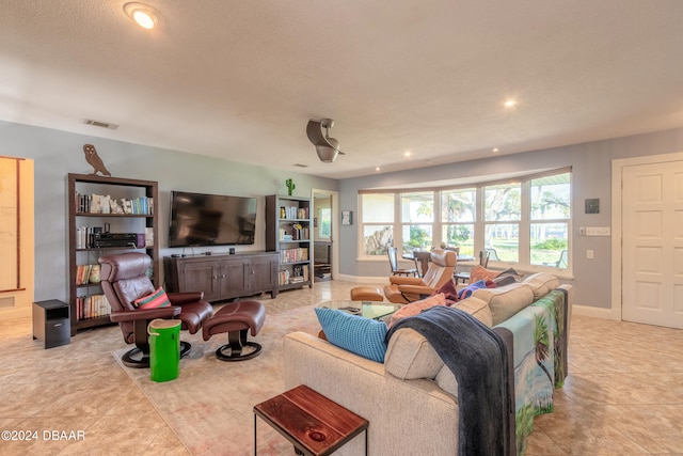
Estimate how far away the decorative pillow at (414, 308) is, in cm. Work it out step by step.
Edges: (389, 320), (445, 298)
Actual size ≈ 35.5 cm
Size in pixels = √((445 − 389)² + (320 − 298)²) = 60 px
Focal length ≈ 310 px
Distance from the camera = focal length × actual size / size in pixels = 310 × 35.5 / 60 = 183.4 cm
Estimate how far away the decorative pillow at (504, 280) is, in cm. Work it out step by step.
Edges: (493, 283), (518, 277)
Actual size ≈ 21.3 cm
Size in pixels = √((518 − 493)² + (283 − 277)²) = 26 px
Distance from the camera = focal length × actual size / size in pixels = 310 × 21.3 / 26 = 254.0 cm
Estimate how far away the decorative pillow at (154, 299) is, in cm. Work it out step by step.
Edges: (134, 307), (165, 291)
Actual size ≈ 33.6 cm
Size in pixels = √((165 − 134)² + (307 − 291)²) = 35 px
Distance from the camera = focal length × actual size / size in pixels = 310 × 33.6 / 35 = 297.6 cm
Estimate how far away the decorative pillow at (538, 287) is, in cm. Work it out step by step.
Edges: (533, 293), (557, 278)
Actual size ≈ 22.1 cm
Size in pixels = √((557 − 533)² + (293 − 278)²) = 28 px
Distance from the camera = focal length × actual size / size in pixels = 310 × 22.1 / 28 = 244.7 cm
